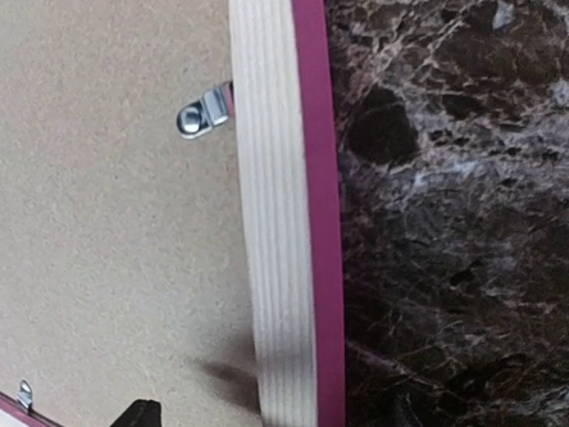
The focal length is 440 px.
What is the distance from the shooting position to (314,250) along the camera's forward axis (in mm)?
84

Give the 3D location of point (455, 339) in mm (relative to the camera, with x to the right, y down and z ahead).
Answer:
(39, 29, 92)

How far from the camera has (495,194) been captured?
0.279ft

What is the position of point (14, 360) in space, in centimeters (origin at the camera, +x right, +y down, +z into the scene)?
(-11.4, 6.3, 15.5)

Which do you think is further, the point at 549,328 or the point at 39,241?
the point at 39,241

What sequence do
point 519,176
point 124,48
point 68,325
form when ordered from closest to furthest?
point 519,176
point 124,48
point 68,325

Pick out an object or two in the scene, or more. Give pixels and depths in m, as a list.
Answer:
- clip (205,112): 0.098 m

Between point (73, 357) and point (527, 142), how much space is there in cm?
14.9

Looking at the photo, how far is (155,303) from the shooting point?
0.115m

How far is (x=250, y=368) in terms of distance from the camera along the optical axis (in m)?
0.106

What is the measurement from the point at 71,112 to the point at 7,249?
6.5 centimetres

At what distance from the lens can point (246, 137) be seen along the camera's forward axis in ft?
0.279

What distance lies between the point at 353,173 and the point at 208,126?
0.035 m

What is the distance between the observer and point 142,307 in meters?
0.117

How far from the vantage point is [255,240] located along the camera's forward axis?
3.42 inches

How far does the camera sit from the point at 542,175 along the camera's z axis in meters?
0.080

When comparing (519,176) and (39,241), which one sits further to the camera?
(39,241)

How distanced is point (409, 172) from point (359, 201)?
1.3 cm
